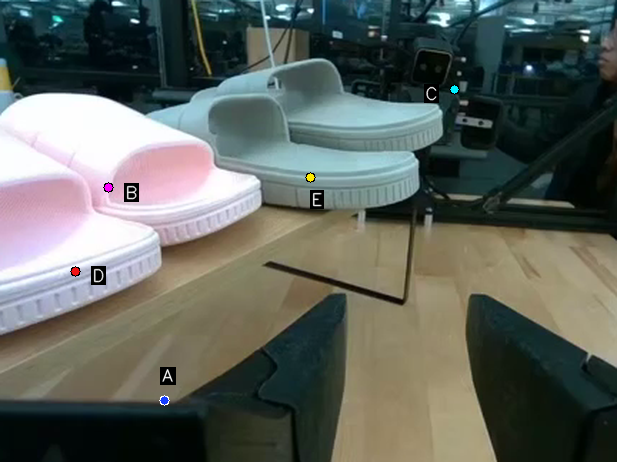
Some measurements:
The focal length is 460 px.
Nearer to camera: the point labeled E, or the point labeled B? point labeled B
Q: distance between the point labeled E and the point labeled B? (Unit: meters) 0.113
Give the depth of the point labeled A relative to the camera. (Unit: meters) 0.353
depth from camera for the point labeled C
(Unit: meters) 0.542
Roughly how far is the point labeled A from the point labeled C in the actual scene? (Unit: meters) 0.451
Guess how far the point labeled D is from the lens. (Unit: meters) 0.163
